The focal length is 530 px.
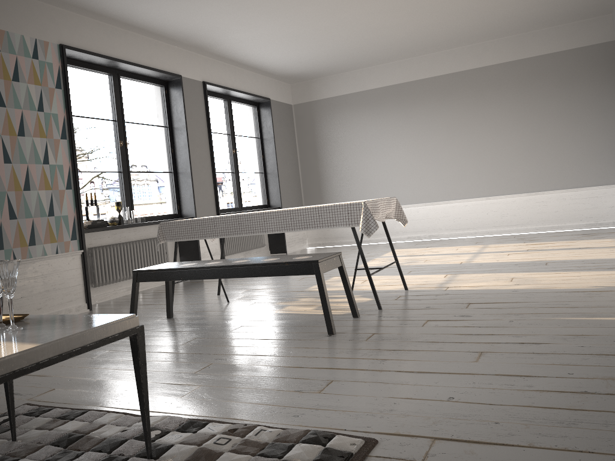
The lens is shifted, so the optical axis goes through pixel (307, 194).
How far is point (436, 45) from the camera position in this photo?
8.18m

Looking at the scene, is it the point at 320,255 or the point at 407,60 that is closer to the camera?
the point at 320,255

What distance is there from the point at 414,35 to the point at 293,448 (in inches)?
265

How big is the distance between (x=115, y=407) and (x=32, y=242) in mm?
2881

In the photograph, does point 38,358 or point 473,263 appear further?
point 473,263

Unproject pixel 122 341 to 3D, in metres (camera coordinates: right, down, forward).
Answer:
(-1.29, 1.02, 3.69)

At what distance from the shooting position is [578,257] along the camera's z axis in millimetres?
5186

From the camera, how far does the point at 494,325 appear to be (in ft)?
9.98

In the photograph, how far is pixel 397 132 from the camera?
29.1 feet

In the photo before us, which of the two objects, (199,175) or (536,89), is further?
(536,89)

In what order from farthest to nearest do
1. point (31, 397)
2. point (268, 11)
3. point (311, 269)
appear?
point (268, 11) > point (311, 269) > point (31, 397)

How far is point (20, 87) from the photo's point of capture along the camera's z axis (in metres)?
4.78

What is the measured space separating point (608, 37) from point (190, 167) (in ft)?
20.0

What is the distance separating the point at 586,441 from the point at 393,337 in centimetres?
146

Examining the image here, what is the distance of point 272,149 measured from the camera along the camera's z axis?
29.2 feet

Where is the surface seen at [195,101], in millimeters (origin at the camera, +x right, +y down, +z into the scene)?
(-1496, -1244, 7097)

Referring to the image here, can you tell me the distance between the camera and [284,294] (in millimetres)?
4893

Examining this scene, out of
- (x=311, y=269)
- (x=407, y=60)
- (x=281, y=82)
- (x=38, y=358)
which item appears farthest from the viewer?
(x=281, y=82)

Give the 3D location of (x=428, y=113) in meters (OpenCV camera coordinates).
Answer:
(1.97, -1.32, 8.66)

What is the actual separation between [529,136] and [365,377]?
6.62m

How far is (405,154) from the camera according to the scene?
8.84 meters

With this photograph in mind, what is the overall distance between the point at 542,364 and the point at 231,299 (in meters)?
3.11

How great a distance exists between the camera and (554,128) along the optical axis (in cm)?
787
